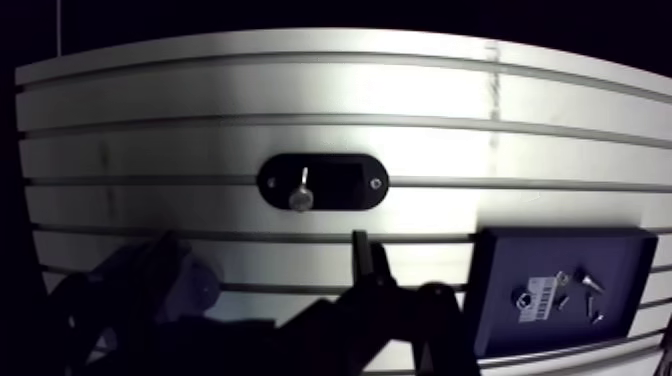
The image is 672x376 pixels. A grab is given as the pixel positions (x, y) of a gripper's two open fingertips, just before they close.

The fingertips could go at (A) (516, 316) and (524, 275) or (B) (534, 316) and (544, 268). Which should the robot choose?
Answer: A

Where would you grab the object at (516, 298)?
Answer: [[502, 297], [537, 295]]

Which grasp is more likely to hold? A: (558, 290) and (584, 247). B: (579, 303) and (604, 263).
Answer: B

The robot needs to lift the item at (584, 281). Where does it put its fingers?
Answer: [[581, 295], [597, 267]]

